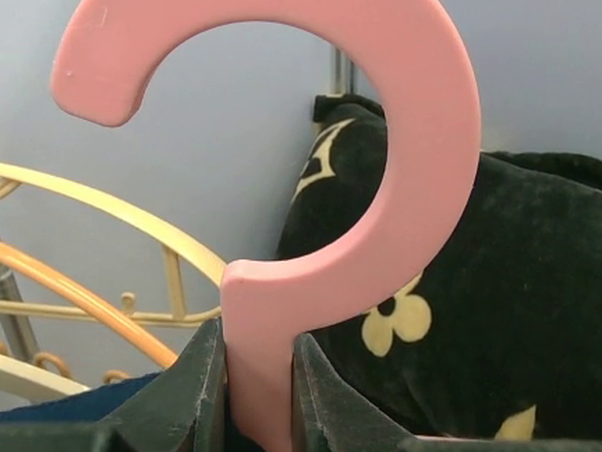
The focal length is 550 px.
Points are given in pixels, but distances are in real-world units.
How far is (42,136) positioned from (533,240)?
492 millimetres

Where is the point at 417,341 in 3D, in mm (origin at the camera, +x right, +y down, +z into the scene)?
(120, 119, 564)

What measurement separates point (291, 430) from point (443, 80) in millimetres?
82

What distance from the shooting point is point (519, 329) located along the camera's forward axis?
50.2 centimetres

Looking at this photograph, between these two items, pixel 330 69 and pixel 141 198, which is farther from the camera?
pixel 330 69

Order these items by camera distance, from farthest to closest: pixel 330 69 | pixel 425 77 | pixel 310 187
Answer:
pixel 330 69 > pixel 310 187 > pixel 425 77

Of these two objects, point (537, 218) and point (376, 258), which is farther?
point (537, 218)

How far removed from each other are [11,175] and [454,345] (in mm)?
421

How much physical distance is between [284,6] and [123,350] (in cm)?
69.2

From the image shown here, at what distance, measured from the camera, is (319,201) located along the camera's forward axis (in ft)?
2.28

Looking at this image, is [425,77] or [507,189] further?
[507,189]

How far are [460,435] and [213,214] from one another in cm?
69.1

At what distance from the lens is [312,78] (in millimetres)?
807

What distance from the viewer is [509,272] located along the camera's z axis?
522mm

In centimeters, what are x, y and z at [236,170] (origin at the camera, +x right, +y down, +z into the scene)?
(-9.0, -7.5, 75.4)

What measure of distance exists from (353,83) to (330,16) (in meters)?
0.77

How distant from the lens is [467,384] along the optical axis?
531mm

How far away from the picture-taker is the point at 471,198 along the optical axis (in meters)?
0.58

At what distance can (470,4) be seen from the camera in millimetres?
685

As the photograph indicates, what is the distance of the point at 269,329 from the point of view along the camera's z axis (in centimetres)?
11.6

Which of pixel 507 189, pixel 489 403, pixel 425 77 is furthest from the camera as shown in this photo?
pixel 507 189

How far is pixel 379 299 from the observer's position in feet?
0.37

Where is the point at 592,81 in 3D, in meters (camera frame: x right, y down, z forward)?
(0.318, -0.156, 0.627)
